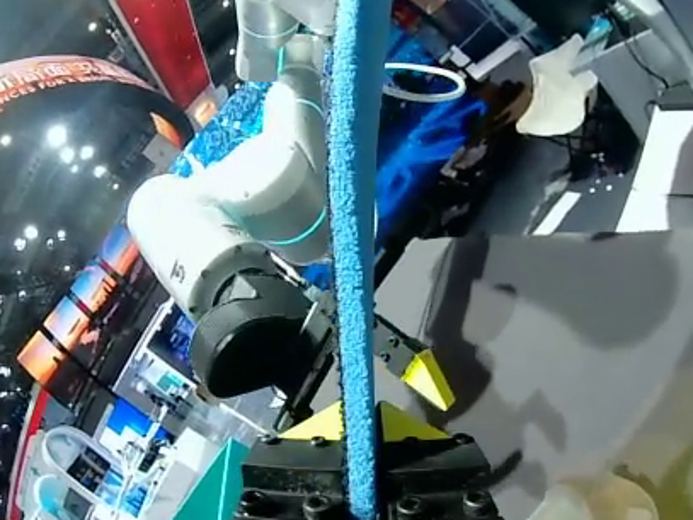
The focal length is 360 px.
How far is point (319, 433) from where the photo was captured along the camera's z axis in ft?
0.296

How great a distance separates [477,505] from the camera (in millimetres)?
61

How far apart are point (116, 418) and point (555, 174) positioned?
670.2 centimetres

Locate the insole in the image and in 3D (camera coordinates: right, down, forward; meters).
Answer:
(356, 205), at (0.002, -0.010, 0.068)

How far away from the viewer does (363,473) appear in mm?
70

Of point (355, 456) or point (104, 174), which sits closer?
point (355, 456)

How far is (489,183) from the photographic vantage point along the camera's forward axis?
2.763 metres

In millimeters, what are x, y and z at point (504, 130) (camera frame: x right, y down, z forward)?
(1575, -1333, 3242)

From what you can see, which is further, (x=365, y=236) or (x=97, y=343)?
(x=97, y=343)

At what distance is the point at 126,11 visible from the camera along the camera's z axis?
9.939 ft

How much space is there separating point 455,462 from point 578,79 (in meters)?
1.975

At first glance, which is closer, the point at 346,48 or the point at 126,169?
the point at 346,48

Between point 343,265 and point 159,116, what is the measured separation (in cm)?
654.4

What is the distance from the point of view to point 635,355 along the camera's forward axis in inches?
9.12

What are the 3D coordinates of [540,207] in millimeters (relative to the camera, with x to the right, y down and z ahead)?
(1138, -323, 1899)

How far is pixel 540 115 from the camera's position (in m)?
1.610

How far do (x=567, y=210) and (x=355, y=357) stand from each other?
197.9cm

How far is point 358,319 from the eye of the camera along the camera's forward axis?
7.1 centimetres
